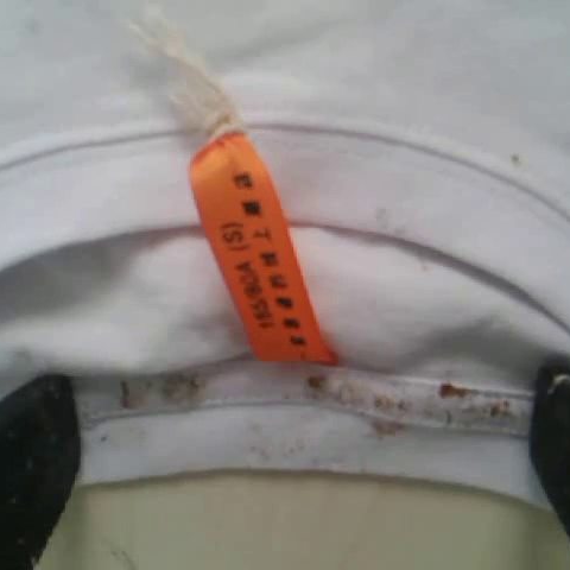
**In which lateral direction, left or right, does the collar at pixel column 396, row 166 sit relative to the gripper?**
right

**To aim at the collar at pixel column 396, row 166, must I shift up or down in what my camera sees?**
up

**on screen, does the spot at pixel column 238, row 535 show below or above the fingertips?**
below

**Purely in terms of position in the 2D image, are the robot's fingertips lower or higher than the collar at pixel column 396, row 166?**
lower

